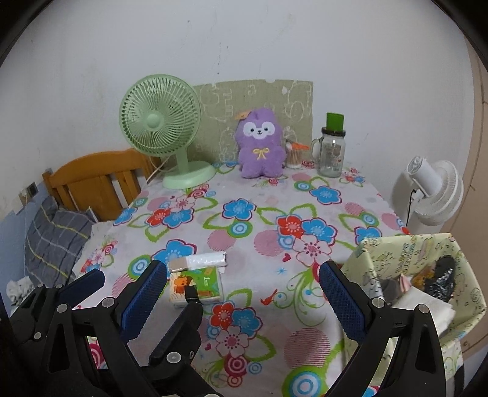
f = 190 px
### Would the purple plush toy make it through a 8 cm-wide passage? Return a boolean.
false

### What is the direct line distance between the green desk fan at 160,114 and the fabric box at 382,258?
48.4 cm

